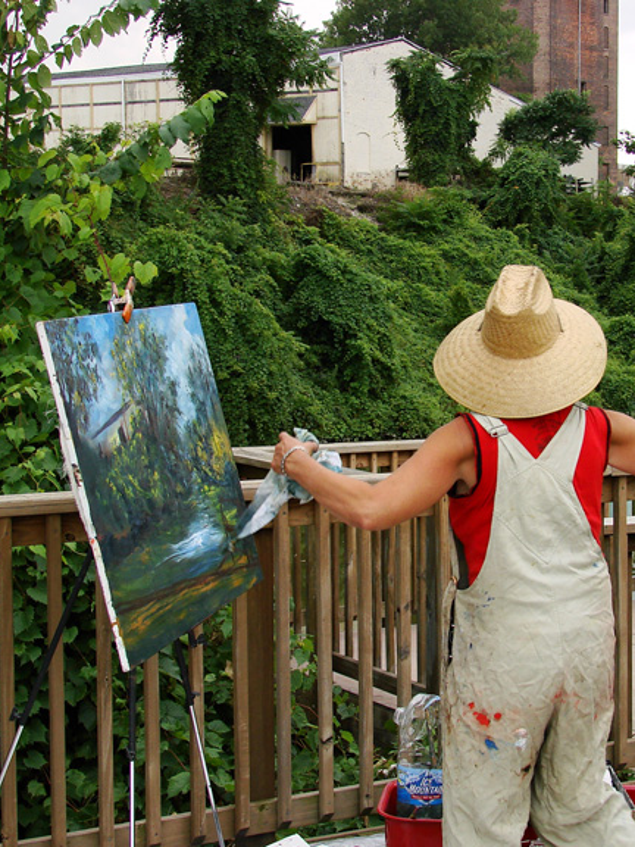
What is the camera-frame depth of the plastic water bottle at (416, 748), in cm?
266.6
